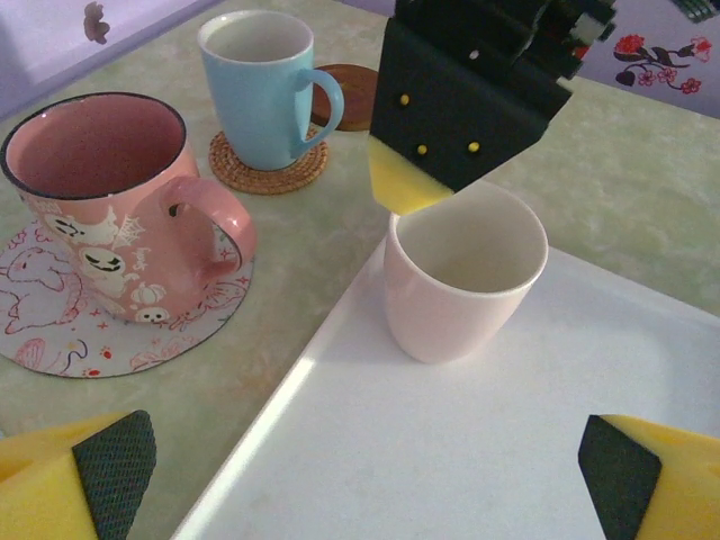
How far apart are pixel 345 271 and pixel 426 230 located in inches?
3.31

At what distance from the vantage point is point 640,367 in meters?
0.30

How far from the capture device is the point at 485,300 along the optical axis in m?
0.21

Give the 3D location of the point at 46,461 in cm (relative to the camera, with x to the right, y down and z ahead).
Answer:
(-4.9, 3.0, 6.9)

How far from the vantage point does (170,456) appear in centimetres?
24.8

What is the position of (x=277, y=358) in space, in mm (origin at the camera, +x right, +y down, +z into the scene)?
(-54, 58, 288)

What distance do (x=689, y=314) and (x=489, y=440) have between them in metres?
0.19

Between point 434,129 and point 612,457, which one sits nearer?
point 612,457

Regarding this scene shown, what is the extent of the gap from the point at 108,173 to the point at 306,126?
0.16 metres

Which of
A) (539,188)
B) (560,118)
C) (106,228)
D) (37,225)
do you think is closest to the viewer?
(106,228)

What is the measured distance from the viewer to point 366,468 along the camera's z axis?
0.817 ft

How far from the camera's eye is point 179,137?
23.9cm

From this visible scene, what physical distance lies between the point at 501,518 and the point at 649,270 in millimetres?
240

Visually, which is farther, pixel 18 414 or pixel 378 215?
pixel 378 215

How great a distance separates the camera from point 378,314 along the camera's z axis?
0.31 meters

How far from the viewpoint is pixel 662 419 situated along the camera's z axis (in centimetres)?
27.9

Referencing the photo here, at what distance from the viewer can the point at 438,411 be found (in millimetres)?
272
